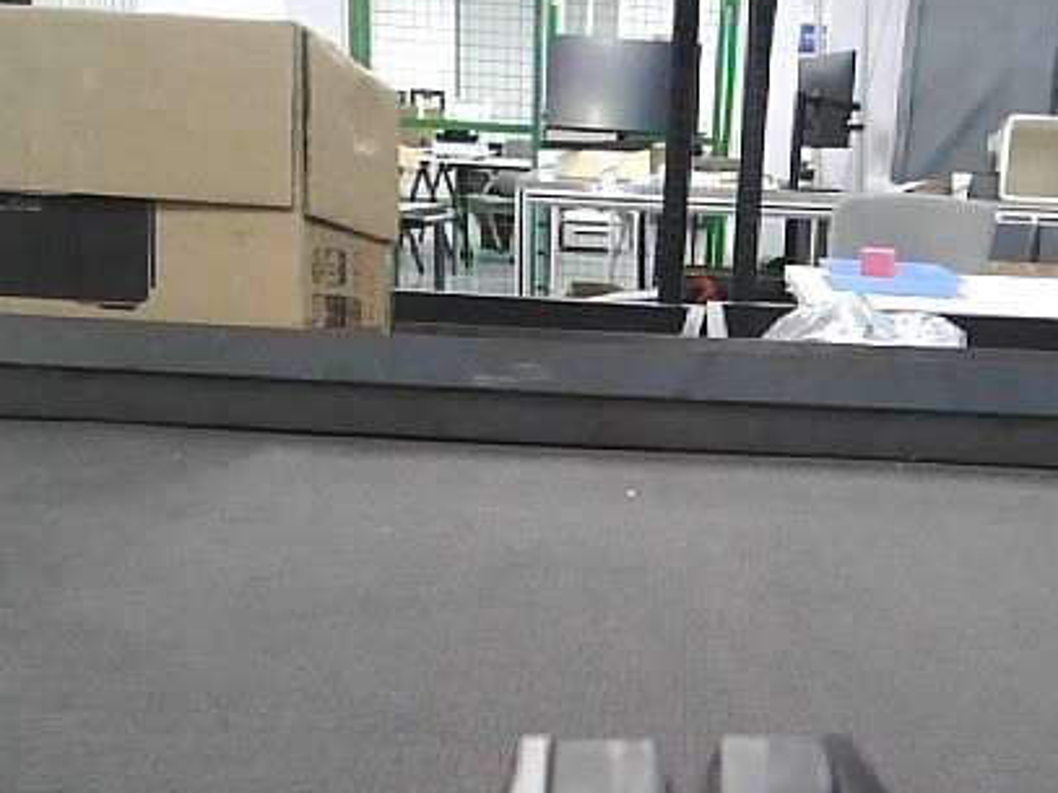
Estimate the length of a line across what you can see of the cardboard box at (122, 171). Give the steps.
Actual size ~ 20.8 cm
Edge pixels: (114, 314), (132, 15)
Size in pixels = sqrt((132 - 114)**2 + (314 - 15)**2) = 300 px
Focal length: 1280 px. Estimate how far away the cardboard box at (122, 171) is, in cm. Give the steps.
Distance from the camera = focal length * actual size / size in pixels = 1280 * 20.8 / 300 = 88.7 cm
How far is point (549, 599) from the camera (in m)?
0.65
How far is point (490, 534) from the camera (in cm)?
73.9
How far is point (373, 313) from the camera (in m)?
1.10
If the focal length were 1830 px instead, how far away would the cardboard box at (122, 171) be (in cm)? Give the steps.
Distance from the camera = focal length * actual size / size in pixels = 1830 * 20.8 / 300 = 126.9 cm
